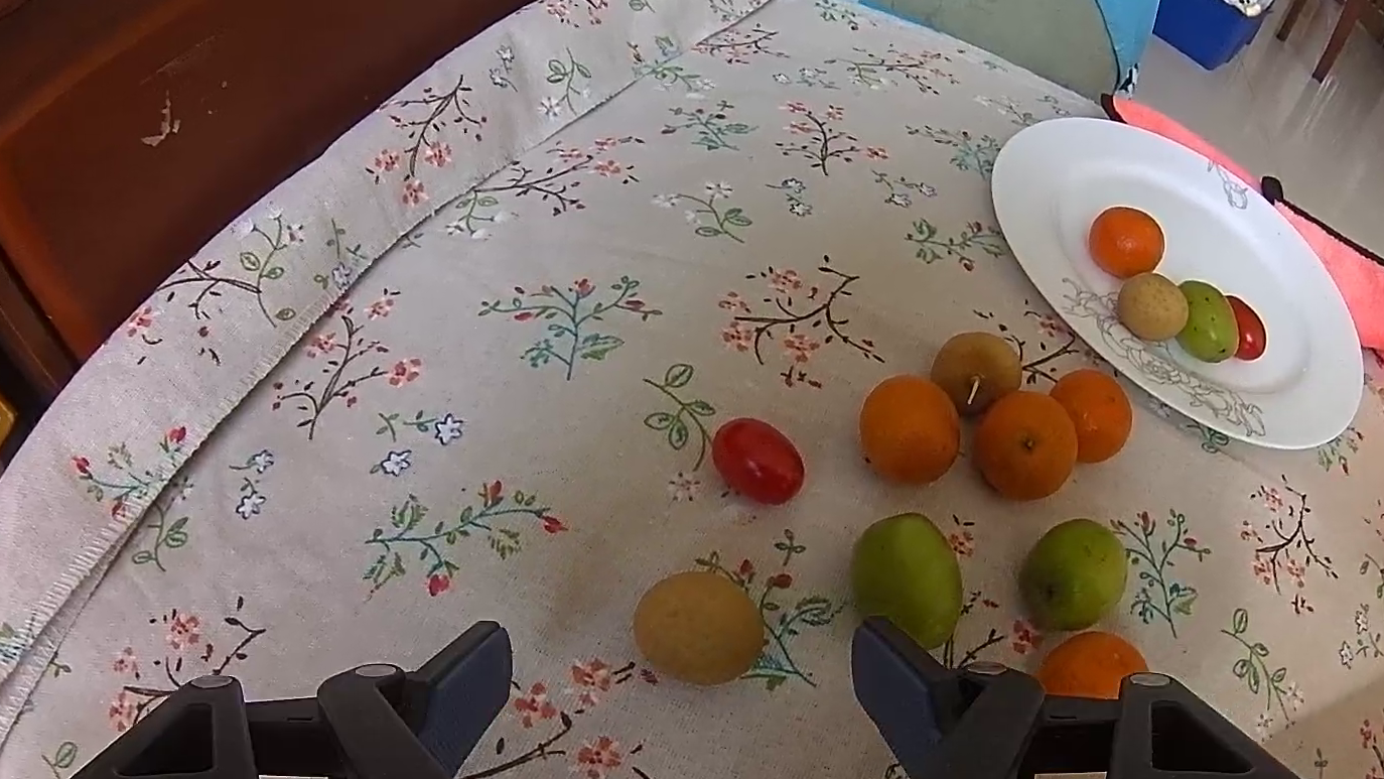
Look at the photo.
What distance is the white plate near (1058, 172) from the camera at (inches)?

12.4 inches.

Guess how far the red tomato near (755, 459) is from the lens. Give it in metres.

0.206 metres.

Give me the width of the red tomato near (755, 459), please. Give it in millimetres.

28 millimetres.

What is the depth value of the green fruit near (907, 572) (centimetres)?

18.1 centimetres.

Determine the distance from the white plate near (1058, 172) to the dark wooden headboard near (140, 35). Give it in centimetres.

38.0 centimetres.

